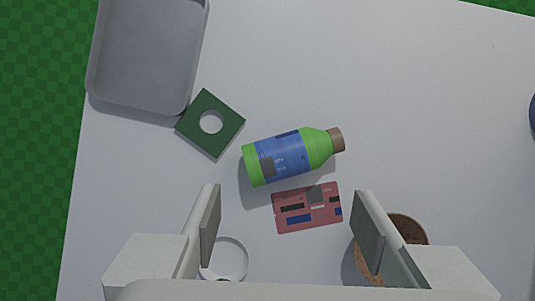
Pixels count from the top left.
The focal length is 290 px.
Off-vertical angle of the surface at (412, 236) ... 24°
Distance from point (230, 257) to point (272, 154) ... 15 centimeters
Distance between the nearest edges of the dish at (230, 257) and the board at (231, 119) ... 9 centimeters
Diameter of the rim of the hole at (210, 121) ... 3 centimeters
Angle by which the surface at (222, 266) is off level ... 0°
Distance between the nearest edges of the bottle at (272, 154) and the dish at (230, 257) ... 7 centimeters
